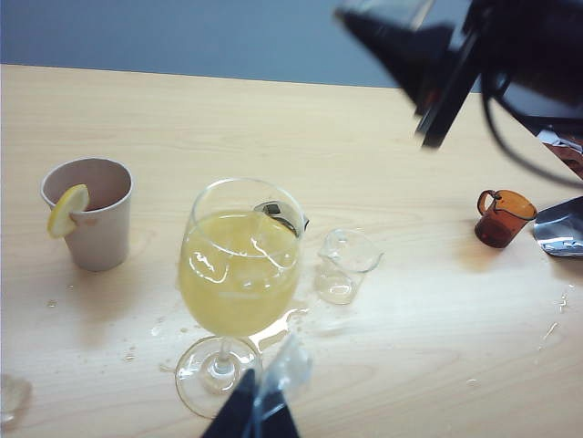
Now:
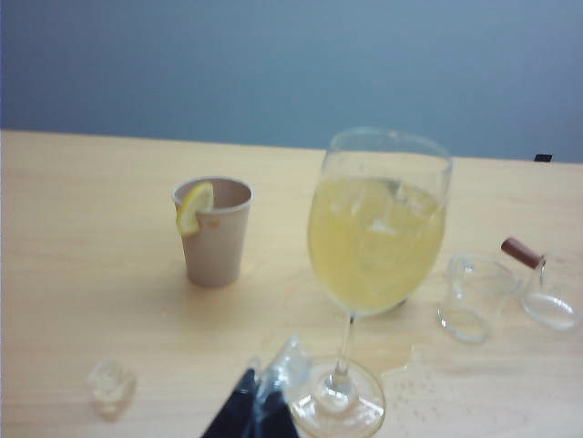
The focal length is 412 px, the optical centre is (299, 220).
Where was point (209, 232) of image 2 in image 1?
[88, 228]
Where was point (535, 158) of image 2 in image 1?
hidden
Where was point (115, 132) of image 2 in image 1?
out of view
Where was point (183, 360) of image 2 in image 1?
[76, 357]
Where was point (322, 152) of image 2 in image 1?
[216, 83]
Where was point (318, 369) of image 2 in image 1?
[206, 349]
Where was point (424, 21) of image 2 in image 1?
out of view
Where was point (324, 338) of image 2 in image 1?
hidden
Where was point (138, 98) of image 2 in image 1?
out of view
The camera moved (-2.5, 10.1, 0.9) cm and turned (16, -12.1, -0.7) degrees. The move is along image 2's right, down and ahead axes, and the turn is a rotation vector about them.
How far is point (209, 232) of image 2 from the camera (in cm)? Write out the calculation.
Match in image 1: (88, 228)
Lens distortion: small
Without the rotation = (88, 228) rotated by (-16, 12.1, 0.7) degrees = (182, 340)
Parallax in y = 340 − 232 = 108 px
Pixels from centre = 340 − 220 = 120 px
Depth = (focal length × move down − pixels from centre × move ahead) ÷ parallax = (412 × 10.1 − 120 × 0.9) ÷ 108 = (4161.2 − 108) ÷ 108 = 4053.2 ÷ 108 = 37.5 cm
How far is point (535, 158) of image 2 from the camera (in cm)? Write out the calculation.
Match in image 1: hidden, so can't triangulate
Depth by eye ≈ 218.0 cm
